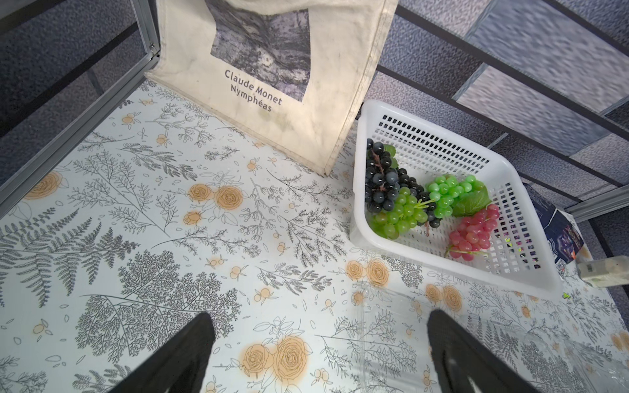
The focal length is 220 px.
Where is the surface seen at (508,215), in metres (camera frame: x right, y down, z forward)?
(0.364, 0.037, 0.422)

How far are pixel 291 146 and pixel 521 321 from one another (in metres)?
0.518

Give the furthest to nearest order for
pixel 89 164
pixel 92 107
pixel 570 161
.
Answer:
pixel 570 161 → pixel 92 107 → pixel 89 164

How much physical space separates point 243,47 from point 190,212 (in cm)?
25.5

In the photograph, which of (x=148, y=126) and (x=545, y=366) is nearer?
(x=148, y=126)

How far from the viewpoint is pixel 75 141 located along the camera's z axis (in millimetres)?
305

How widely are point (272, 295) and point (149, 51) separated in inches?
20.60

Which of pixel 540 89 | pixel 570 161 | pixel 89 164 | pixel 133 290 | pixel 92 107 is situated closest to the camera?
pixel 133 290

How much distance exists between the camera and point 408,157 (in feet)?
1.504

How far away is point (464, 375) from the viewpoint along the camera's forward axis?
7.4cm

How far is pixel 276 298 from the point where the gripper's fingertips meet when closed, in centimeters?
21.9

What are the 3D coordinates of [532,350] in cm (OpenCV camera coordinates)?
(37.5, 25.5, 38.6)

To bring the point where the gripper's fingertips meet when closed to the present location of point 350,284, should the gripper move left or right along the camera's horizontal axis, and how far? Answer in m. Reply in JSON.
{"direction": "right", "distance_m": 0.050}

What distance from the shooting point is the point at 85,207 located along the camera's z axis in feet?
0.888

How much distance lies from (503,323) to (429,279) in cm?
15.6

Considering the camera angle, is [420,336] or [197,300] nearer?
[197,300]

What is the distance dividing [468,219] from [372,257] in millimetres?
219

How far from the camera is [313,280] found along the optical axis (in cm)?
31.9

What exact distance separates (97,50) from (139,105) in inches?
4.47

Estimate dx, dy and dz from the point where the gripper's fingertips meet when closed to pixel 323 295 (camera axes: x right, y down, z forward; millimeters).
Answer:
(8, 84, 219)

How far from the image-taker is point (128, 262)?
10.22 inches

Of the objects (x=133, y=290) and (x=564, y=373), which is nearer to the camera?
(x=133, y=290)

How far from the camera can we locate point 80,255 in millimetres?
248

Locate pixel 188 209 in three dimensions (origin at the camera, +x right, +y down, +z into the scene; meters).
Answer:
(-0.180, 0.019, 0.309)

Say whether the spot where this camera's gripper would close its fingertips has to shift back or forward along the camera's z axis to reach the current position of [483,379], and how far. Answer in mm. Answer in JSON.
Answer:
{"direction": "back", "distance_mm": 31}

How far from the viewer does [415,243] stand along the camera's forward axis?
405 mm

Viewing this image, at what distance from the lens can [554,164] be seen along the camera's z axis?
1.871 feet
